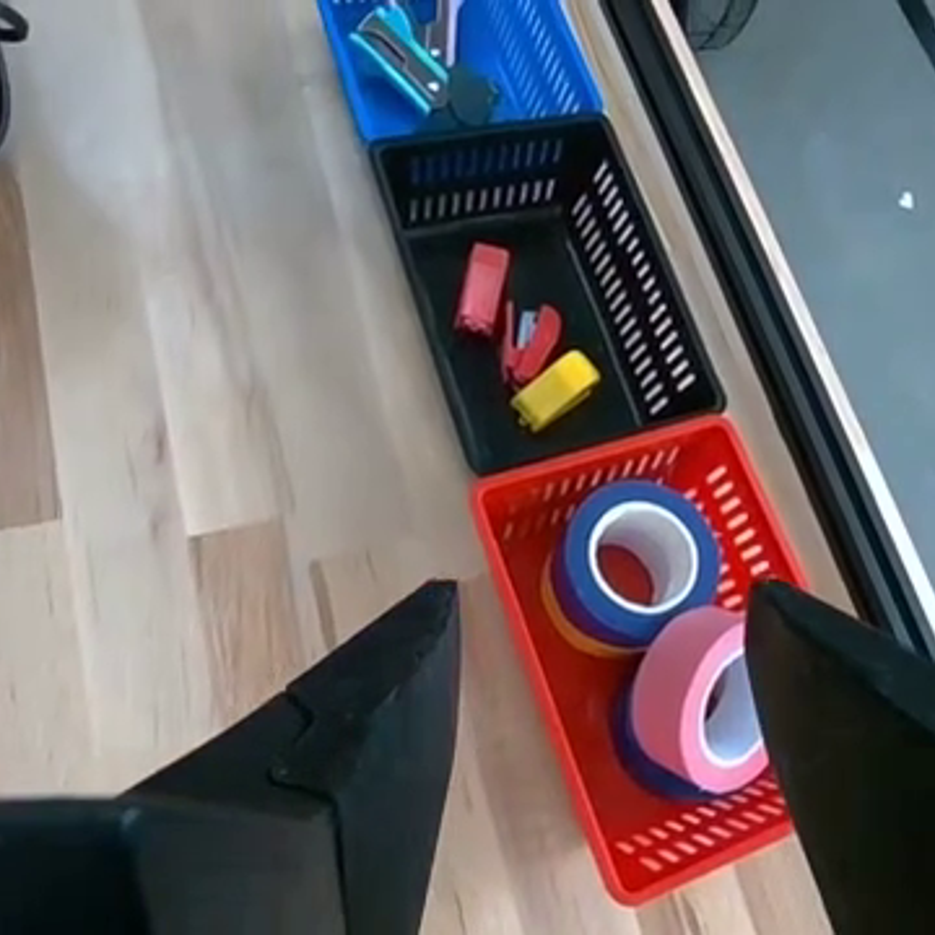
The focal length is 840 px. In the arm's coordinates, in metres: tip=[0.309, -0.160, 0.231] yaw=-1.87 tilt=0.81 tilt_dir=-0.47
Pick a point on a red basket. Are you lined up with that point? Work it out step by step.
Red basket: pixel (673, 840)
Where the gripper would land if it went straight down: (447, 770)
Error right in the picture ≈ 0.082 m
Error up in the picture ≈ -0.025 m
Picture right, in the arm's axes = (cos(yaw), sin(yaw)) = (cos(-1.87), sin(-1.87)) = (-0.295, -0.956)
Picture up, in the arm's axes = (-sin(yaw), cos(yaw)) = (0.956, -0.295)
Move = error right × picture right + error up × picture up = 0.082 × (-0.295, -0.956) + (-0.025) × (0.956, -0.295) = (-0.048, -0.071) m
Goal = tip + move = (0.309, -0.160) + (-0.048, -0.071) = (0.261, -0.231) m
Length of the move = √((-0.048)² + (-0.071)²) = 0.086 m
Lined up (within 0.02 m)? 0.086 ≥ 0.02, so no
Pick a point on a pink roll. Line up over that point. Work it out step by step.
Pink roll: pixel (707, 707)
Where the gripper would land if it went straight down: (447, 770)
Error right in the picture ≈ 0.087 m
Error up in the picture ≈ 0.019 m
Picture right, in the arm's axes = (cos(yaw), sin(yaw)) = (cos(-1.87), sin(-1.87)) = (-0.295, -0.956)
Picture up, in the arm's axes = (-sin(yaw), cos(yaw)) = (0.956, -0.295)
Move = error right × picture right + error up × picture up = 0.087 × (-0.295, -0.956) + 0.019 × (0.956, -0.295) = (-0.008, -0.089) m
Goal = tip + move = (0.309, -0.160) + (-0.008, -0.089) = (0.301, -0.249) m
Length of the move = √((-0.008)² + (-0.089)²) = 0.089 m
Lined up before the move (within 0.02 m)? 0.089 ≥ 0.02, so no
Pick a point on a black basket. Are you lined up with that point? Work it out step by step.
Black basket: pixel (611, 261)
Where the gripper would land if it went straight down: (447, 770)
Error right in the picture ≈ 0.064 m
Error up in the picture ≈ 0.226 m
Picture right, in the arm's axes = (cos(yaw), sin(yaw)) = (cos(-1.87), sin(-1.87)) = (-0.295, -0.956)
Picture up, in the arm's axes = (-sin(yaw), cos(yaw)) = (0.956, -0.295)
Move = error right × picture right + error up × picture up = 0.064 × (-0.295, -0.956) + 0.226 × (0.956, -0.295) = (0.197, -0.128) m
Goal = tip + move = (0.309, -0.160) + (0.197, -0.128) = (0.506, -0.288) m
Length of the move = √(0.197² + (-0.128)²) = 0.235 m
Lined up (within 0.02 m)? 0.235 ≥ 0.02, so no
